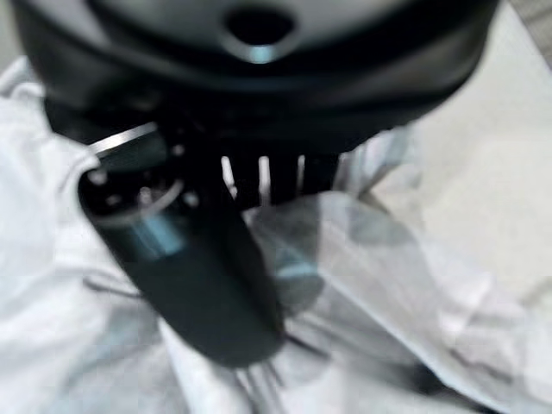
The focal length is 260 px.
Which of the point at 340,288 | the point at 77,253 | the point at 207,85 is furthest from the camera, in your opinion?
the point at 77,253

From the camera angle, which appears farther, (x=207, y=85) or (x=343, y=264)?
(x=343, y=264)

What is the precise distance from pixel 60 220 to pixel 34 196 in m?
0.032

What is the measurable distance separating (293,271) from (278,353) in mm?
25

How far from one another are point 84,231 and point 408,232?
14.2 centimetres

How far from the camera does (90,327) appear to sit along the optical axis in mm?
102

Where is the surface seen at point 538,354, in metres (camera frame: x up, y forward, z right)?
(-0.050, 0.091, 0.094)

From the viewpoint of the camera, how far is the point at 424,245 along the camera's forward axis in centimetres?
9.9

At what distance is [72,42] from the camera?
34 mm

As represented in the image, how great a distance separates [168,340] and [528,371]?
125 millimetres

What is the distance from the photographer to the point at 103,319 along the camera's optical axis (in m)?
0.104

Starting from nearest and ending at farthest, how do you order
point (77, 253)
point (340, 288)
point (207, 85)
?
point (207, 85)
point (340, 288)
point (77, 253)

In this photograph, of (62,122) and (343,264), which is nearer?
(62,122)

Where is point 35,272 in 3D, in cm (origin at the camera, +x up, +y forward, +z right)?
(-2.5, 11.4, -10.5)

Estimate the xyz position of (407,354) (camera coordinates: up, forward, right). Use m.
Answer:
(-0.047, 0.088, 0.045)

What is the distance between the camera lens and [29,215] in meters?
0.135

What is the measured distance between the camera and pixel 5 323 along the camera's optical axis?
0.102 m

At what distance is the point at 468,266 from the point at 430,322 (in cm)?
2.8

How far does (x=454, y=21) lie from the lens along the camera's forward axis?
3.7 cm

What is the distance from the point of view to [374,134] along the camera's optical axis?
0.057 metres

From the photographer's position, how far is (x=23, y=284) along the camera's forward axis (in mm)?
110

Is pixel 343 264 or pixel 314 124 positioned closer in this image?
pixel 314 124

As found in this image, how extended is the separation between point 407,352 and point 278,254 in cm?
5.5
